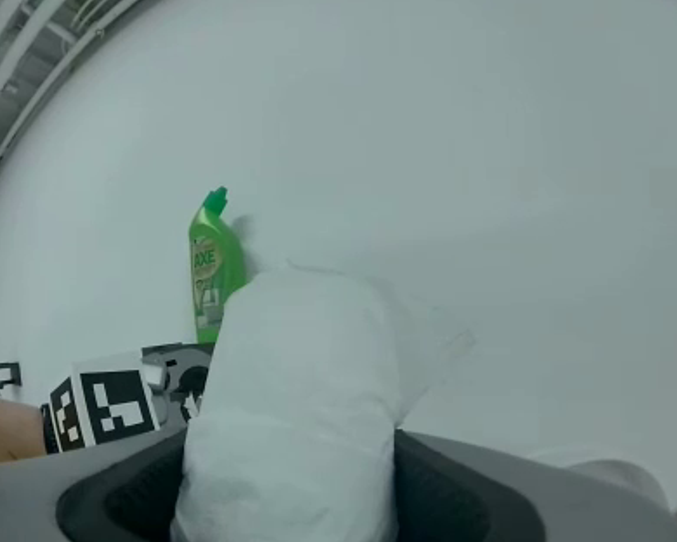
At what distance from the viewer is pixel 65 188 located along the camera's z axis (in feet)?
1.814

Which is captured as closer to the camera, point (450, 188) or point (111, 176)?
point (450, 188)

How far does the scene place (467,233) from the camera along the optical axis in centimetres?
32.6

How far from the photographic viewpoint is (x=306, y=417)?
0.223ft

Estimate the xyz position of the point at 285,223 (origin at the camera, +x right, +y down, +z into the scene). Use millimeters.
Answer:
(-76, -71, 377)

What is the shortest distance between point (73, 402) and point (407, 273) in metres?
0.354

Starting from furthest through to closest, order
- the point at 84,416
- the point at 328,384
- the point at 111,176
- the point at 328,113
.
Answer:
1. the point at 111,176
2. the point at 328,113
3. the point at 84,416
4. the point at 328,384

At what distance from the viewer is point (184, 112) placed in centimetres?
47.0

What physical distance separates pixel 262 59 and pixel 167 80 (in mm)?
291

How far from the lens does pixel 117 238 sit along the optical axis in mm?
450

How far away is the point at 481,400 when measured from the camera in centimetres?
28.6

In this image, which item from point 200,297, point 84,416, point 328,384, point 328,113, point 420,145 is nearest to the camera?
point 328,384

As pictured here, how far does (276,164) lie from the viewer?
1.304 ft

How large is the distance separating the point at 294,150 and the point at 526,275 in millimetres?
369

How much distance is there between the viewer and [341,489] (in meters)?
0.059

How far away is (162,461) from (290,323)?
56 millimetres

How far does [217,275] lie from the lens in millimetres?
323

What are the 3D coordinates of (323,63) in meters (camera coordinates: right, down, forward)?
(-0.013, -0.376, 0.418)

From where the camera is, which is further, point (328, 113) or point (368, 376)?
point (328, 113)

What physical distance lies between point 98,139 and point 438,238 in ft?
3.016

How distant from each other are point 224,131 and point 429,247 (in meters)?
0.407

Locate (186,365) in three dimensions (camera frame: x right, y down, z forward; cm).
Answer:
(-15.4, 9.6, 22.7)
